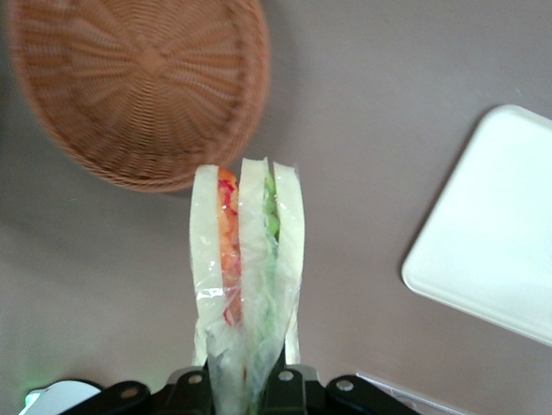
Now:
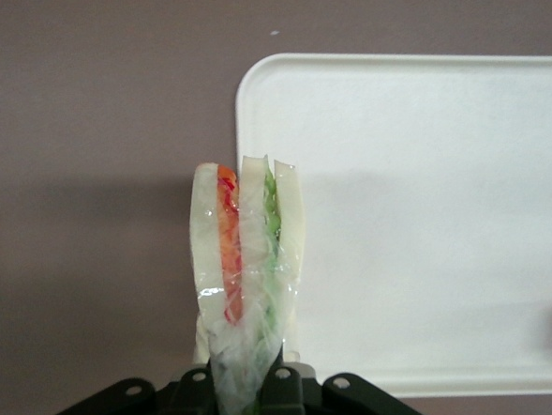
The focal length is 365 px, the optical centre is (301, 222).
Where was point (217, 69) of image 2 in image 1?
[477, 97]
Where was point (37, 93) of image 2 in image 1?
[370, 68]
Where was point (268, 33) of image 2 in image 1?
[516, 88]
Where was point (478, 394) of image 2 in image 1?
[514, 333]
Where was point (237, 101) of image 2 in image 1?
[479, 120]
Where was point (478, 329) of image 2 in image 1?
[535, 297]
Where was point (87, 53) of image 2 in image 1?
[410, 58]
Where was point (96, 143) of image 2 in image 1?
[387, 109]
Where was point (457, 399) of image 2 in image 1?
[501, 331]
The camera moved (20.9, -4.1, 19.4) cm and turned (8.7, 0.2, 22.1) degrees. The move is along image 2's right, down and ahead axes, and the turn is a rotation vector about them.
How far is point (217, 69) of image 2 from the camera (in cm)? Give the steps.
Same point in image 1: (477, 97)
Lens distortion: small
With the camera's turn undone = (477, 97) rotated by (-8.7, -0.2, -22.1) degrees = (420, 102)
Disparity in x = 420 - 217 = 203 px
Pixels from centre = 420 - 301 = 119 px
Depth = (focal length × move right - pixels from centre × move ahead) / disparity = (365 × 20.9 - 119 × 19.4) / 203 = (7628.5 - 2308.6) / 203 = 5319.9 / 203 = 26.2 cm
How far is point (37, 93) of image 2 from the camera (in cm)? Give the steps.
Same point in image 1: (370, 68)
Lens distortion: small
With the camera's turn undone = (370, 68) rotated by (-8.7, -0.2, -22.1) degrees = (316, 115)
Disparity in x = 316 - 37 = 279 px
Pixels from centre = 316 - 301 = 15 px
Depth = (focal length × move right - pixels from centre × move ahead) / disparity = (365 × 20.9 - 15 × 19.4) / 279 = (7628.5 - 291) / 279 = 7337.5 / 279 = 26.3 cm
